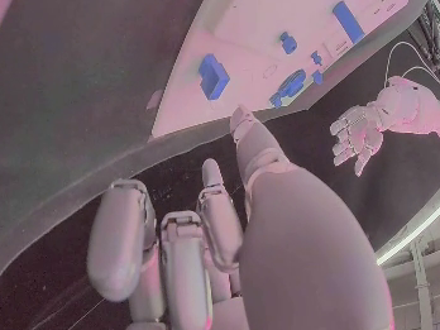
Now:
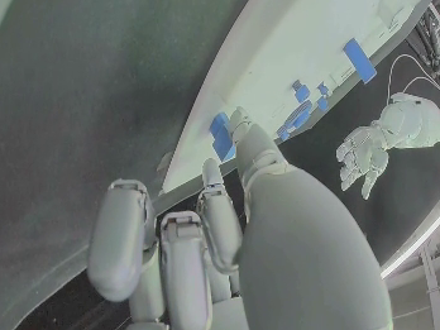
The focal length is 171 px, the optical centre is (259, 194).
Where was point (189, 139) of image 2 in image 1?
[178, 78]
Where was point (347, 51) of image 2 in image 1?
[337, 15]
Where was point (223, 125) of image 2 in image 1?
[211, 66]
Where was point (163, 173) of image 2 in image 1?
[153, 114]
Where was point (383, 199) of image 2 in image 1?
[377, 187]
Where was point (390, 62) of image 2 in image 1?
[389, 48]
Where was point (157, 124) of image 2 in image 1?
[149, 55]
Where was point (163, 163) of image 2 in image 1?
[153, 103]
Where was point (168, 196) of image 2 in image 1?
[158, 145]
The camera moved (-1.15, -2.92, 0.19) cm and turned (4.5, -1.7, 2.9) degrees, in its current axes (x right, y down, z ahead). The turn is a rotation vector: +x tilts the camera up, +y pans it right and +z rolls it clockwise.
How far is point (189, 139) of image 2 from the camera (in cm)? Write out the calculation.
Match in image 1: (178, 78)
Lens distortion: too large to triangulate
Depth ≈ 12.4 cm
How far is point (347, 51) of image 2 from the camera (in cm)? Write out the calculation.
Match in image 1: (337, 15)
Lens distortion: too large to triangulate
Depth ≈ 13.4 cm
